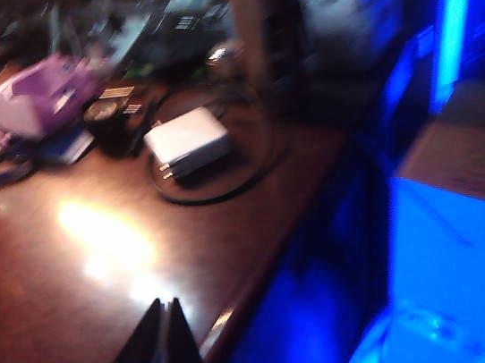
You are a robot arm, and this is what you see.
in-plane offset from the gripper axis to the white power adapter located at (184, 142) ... left by 1 inch, then down by 6 inches
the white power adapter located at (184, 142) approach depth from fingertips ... 13 inches
